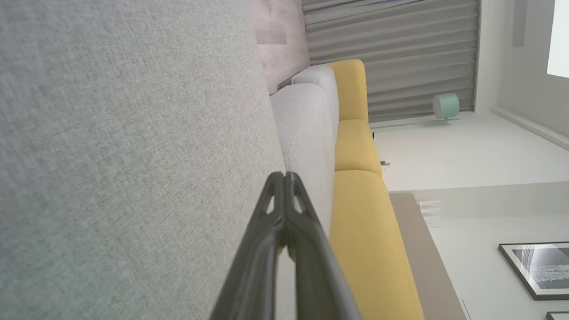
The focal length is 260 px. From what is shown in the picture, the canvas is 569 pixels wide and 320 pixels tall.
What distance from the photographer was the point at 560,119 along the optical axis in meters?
2.287

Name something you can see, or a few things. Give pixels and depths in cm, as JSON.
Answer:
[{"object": "framed pictures", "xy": [563, 269], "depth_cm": 137.9}]

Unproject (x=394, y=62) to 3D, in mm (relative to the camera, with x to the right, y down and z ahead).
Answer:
(1420, -1256, 3333)

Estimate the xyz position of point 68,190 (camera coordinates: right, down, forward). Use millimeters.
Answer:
(-88, 13, 102)

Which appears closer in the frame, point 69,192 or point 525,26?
point 69,192

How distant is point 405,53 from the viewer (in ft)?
10.720

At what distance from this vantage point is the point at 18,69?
88 mm

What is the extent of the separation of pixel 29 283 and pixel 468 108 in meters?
4.221

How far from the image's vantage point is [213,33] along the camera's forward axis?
227 millimetres

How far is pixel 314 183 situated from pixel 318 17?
316.6 cm

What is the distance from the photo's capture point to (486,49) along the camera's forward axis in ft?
9.943

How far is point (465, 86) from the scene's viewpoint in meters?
3.298

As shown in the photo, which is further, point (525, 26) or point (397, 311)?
point (525, 26)

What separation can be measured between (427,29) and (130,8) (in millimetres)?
3807

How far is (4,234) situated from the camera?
8.1 cm

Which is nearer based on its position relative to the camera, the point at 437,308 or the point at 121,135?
the point at 121,135

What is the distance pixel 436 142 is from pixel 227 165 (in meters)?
2.936

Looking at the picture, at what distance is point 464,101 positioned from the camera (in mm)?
3367
